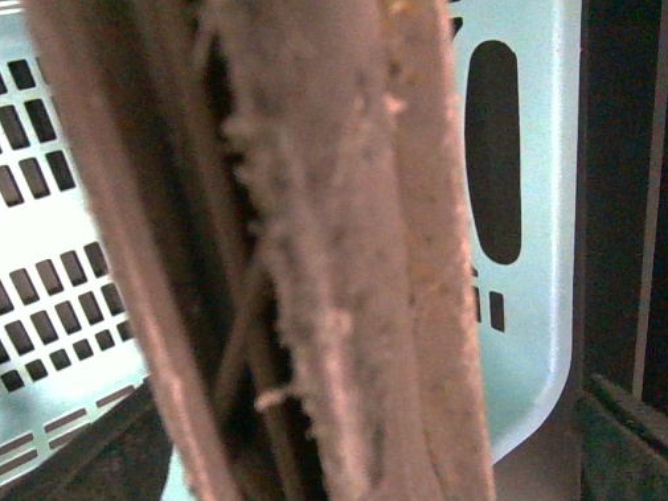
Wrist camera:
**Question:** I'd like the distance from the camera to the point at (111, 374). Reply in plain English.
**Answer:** In this image, the depth of the point at (111, 374) is roughly 32.1 cm.

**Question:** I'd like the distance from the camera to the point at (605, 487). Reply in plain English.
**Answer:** In this image, the depth of the point at (605, 487) is roughly 8.2 cm.

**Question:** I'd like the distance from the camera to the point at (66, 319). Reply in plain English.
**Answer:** In this image, the depth of the point at (66, 319) is roughly 30.5 cm.

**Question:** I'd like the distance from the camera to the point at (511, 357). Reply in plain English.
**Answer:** In this image, the depth of the point at (511, 357) is roughly 30.8 cm.

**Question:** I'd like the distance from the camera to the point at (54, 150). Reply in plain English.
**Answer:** In this image, the depth of the point at (54, 150) is roughly 28.3 cm.

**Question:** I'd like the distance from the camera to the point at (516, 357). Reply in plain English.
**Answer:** In this image, the depth of the point at (516, 357) is roughly 30.5 cm.

